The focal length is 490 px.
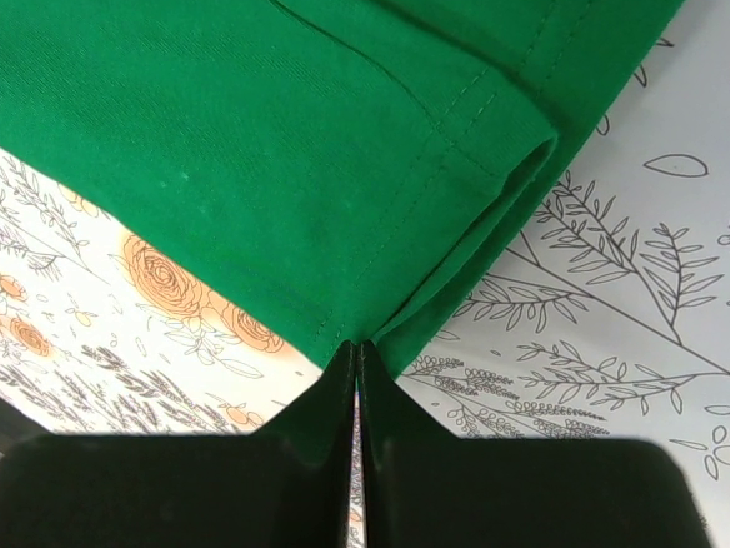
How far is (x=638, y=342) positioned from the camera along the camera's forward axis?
0.127 m

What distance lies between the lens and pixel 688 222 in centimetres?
10.7

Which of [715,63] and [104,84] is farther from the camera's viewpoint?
[104,84]

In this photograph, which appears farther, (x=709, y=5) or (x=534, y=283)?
(x=534, y=283)

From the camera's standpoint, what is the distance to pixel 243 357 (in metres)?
0.200

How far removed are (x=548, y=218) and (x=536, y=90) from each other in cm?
3.1

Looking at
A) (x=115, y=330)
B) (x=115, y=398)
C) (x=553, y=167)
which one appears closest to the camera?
(x=553, y=167)

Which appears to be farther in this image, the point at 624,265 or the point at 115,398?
the point at 115,398

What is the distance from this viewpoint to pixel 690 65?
92 mm

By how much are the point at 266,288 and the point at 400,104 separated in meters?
0.076

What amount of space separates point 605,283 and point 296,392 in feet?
0.412

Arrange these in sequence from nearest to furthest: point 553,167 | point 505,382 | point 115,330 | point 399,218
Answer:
point 553,167, point 399,218, point 505,382, point 115,330

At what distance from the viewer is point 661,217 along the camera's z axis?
0.355 ft

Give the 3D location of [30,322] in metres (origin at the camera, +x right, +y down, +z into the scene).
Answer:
(-0.181, 0.026, 0.261)

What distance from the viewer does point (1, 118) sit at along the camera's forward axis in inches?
6.52

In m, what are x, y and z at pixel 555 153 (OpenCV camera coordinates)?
(0.041, -0.026, 0.106)

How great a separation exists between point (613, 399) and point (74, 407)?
30.6 cm

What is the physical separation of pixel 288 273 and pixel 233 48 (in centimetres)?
6.5

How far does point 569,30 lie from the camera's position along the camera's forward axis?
0.095 m

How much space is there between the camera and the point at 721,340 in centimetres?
11.8

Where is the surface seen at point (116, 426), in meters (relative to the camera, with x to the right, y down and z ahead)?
(-0.151, 0.092, 0.293)

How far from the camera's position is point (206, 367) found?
216 millimetres

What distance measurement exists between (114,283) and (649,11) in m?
0.205
